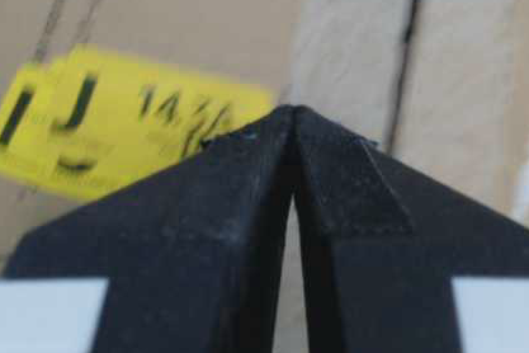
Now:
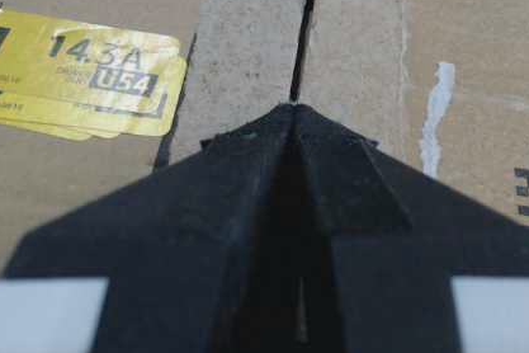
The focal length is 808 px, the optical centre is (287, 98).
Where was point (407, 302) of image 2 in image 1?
on the gripper
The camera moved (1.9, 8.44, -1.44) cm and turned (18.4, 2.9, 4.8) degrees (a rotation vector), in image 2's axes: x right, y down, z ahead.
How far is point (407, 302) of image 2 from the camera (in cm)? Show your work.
In image 1: it moves with the camera, so can't triangulate
Depth ≈ 6.9 cm
